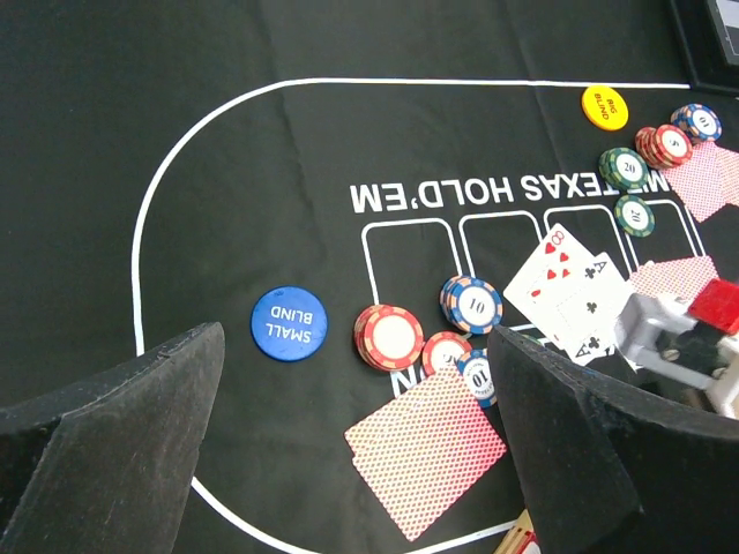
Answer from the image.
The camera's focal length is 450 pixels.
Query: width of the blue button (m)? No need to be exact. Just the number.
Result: 0.05
